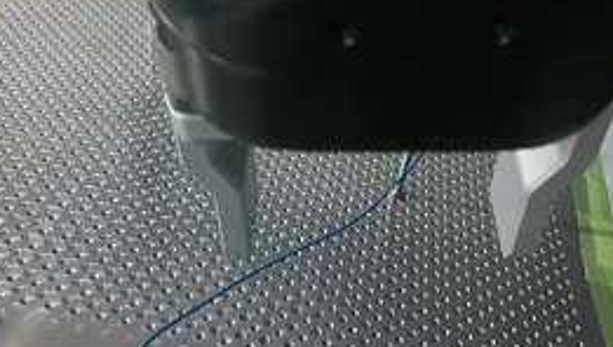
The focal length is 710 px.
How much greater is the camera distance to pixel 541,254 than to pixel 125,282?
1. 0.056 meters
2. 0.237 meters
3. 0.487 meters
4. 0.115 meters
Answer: 4
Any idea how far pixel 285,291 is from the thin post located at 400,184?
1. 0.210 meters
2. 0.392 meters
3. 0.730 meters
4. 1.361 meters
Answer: 1
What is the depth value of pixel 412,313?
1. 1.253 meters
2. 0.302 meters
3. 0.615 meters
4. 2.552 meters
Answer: 3
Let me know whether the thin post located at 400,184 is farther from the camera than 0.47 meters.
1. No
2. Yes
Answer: 2
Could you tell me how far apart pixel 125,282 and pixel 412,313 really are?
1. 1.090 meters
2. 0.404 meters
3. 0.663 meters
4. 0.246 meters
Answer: 4
